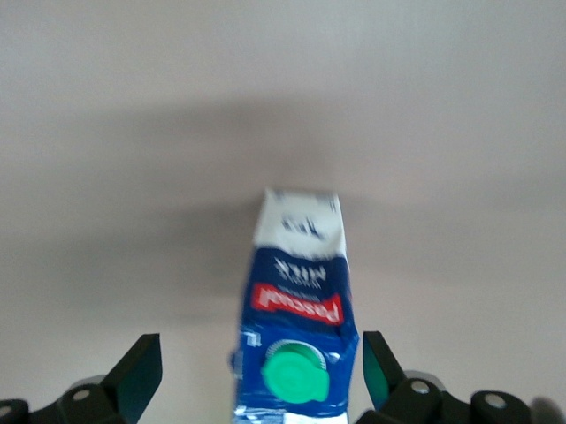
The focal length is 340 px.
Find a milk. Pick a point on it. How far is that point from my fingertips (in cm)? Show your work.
Where the fingertips would meet: at (262, 337), depth ≈ 16.4 cm
Milk: at (296, 340), depth ≈ 19.6 cm
Ahead = object depth - fingertip depth = 19.6 - 16.4 = 3.2 cm
Right of the fingertips ≈ 1.7 cm
Down from the fingertips ≈ 1.3 cm
Distance = sqrt(ahead^2 + right^2 + down^2) = sqrt(3.2^2 + 1.7^2 + 1.3^2) = 3.8 cm
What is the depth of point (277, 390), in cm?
19.3
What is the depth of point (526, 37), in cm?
29.0
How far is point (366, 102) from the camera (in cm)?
31.6
